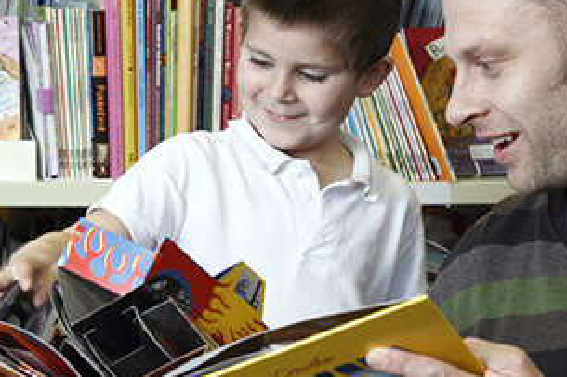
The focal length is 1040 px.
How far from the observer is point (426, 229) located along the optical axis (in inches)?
87.2

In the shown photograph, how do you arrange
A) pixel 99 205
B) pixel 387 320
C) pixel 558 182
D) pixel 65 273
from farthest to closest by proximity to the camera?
pixel 99 205 > pixel 558 182 > pixel 65 273 > pixel 387 320

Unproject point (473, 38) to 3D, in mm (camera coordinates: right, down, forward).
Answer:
(193, -153, 1053)

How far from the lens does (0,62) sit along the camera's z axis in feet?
6.09

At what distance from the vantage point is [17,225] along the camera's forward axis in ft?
7.23

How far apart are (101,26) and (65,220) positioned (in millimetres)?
496

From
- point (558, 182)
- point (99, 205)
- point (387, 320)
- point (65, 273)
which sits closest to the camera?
point (387, 320)

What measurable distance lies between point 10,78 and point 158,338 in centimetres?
117

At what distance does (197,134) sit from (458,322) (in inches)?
22.3

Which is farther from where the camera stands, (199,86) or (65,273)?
(199,86)

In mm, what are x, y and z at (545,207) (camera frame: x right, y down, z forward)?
(284, 20, 1109)

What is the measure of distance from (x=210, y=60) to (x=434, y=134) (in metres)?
0.45

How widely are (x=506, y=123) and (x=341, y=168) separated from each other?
49cm

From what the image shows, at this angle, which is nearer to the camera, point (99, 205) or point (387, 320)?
point (387, 320)

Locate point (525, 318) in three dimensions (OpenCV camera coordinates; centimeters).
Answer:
(25, 13, 104)

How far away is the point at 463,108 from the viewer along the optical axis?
1077 millimetres

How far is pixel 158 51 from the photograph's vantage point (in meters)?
1.88

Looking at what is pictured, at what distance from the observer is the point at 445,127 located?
6.71 feet

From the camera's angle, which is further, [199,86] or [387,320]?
[199,86]

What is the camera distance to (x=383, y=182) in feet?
5.06

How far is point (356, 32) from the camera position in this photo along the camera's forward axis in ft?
4.64

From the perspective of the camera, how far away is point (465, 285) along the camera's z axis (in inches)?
44.5

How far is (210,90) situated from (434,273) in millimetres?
563
